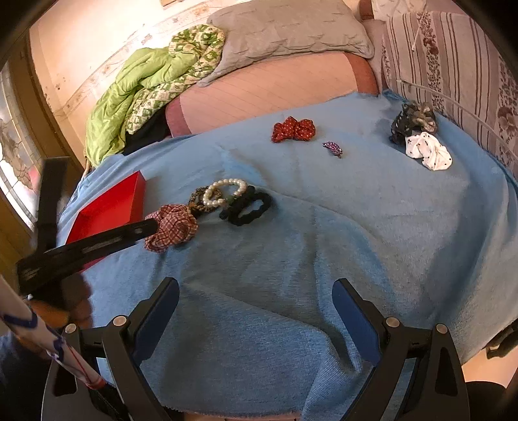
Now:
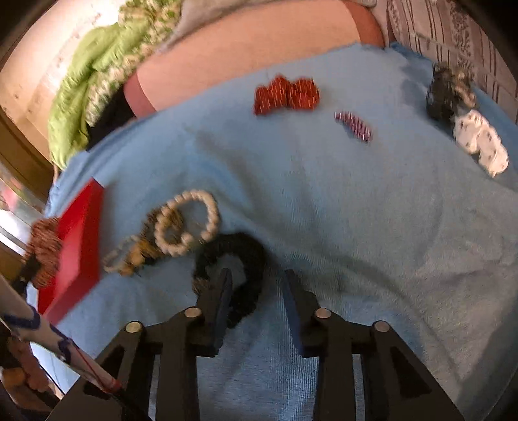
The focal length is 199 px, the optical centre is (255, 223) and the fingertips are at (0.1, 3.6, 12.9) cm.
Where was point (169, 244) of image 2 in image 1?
[213, 201]
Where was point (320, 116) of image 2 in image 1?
[314, 144]
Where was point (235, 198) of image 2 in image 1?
[257, 181]
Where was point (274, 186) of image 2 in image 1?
[280, 176]
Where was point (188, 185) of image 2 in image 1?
[225, 177]
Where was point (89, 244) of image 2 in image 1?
[136, 211]
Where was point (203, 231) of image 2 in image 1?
[236, 195]
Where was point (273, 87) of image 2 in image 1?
[285, 124]
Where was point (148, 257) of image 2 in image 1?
[195, 211]
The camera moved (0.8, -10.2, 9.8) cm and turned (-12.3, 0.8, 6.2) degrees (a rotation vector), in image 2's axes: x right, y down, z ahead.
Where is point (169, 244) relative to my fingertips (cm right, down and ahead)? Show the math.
Same point in image 1: (213, 201)
Lens distortion: small
Without the rotation = (213, 201) rotated by (12.3, -0.8, -6.2) degrees = (203, 161)
Disparity in y = 161 - 244 = -83 px
Pixels from centre = 161 - 223 = -62 px
Depth = (focal length * move down - pixels from centre * move ahead) / disparity = (199 * (-10.2) - (-62) * 9.8) / (-83) = (-2029.8 - (-607.6)) / (-83) = -1422.2 / (-83) = 17.1 cm
Right of the camera ≈ -7.9 cm
Down from the camera ≈ 1.9 cm
From the fingertips = (right, down, depth) - fingertips = (-7.9, 1.9, 17.1) - (0.1, 3.6, 12.9) = (-8.0, -1.7, 4.2) cm
Is that point where the fingertips would close? no
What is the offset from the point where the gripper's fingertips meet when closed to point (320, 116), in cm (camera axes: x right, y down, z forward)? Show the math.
Same point in image 1: (314, 144)
Lens distortion: noticeable, but triangulation still works here
Without the rotation = (314, 144) rotated by (12.3, -0.8, -6.2) degrees = (306, 83)
Disparity in y = 83 - 116 = -33 px
Pixels from centre = 83 - 223 = -140 px
Depth = (focal length * move down - pixels from centre * move ahead) / disparity = (199 * (-10.2) - (-140) * 9.8) / (-33) = (-2029.8 - (-1372)) / (-33) = -657.8 / (-33) = 19.9 cm
Right of the camera ≈ 7.6 cm
Down from the camera ≈ -12.4 cm
From the fingertips = (right, down, depth) - fingertips = (7.6, -12.4, 19.9) - (0.1, 3.6, 12.9) = (7.5, -16.0, 7.0) cm
Is that point where the fingertips would close? no
